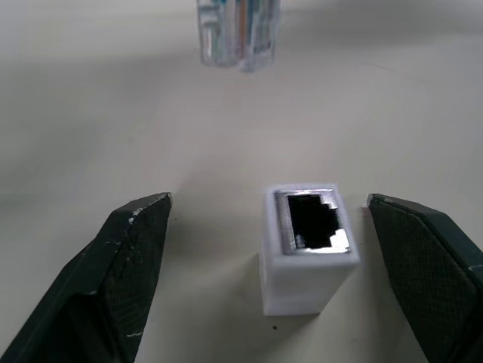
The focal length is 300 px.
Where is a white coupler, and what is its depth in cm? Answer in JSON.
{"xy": [309, 253], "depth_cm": 6.9}
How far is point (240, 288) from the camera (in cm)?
8.8
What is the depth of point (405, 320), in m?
0.08
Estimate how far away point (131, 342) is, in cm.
6.7
